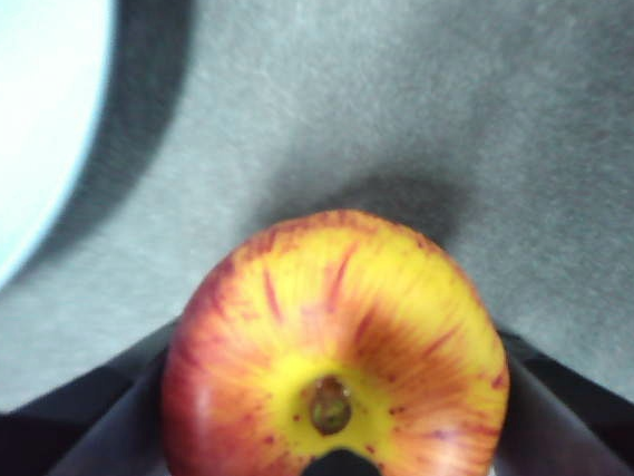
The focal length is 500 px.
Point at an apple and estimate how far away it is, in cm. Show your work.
Position in the image: (338, 333)
Endpoints: (169, 351), (503, 351)
Apparent span = 503 − 169 = 334 px
True span ≈ 6.2 cm
Distance = focal length × true span / apparent span = 500 × 6.2 / 334 = 9.3 cm
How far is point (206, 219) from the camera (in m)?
0.15
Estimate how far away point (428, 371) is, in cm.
8.6
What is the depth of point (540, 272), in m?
0.15
